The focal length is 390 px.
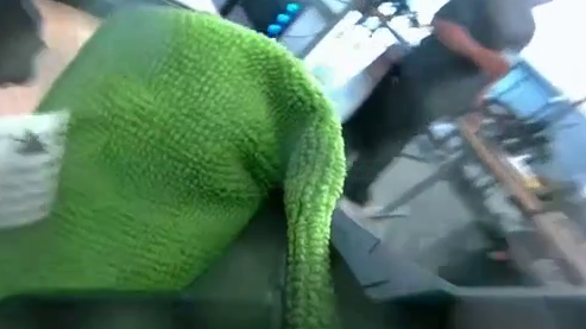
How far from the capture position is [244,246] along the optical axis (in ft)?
0.228

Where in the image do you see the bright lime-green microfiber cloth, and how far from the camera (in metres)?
(172,159), 0.091 metres

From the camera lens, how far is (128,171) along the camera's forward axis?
3.67 inches

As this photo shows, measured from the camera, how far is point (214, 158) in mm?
91

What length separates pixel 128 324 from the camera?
35mm

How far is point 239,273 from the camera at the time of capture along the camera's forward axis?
0.060 meters

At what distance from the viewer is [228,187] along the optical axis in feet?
0.305

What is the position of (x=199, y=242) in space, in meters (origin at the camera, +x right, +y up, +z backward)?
(-0.022, -0.019, -0.092)

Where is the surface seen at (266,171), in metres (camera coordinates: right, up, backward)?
(-0.007, -0.002, -0.095)

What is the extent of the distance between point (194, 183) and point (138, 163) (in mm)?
15

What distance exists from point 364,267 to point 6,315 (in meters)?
0.050

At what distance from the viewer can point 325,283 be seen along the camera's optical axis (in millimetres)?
73

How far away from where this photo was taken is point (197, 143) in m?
0.090

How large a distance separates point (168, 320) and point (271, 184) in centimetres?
6.0

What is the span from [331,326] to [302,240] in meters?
0.016
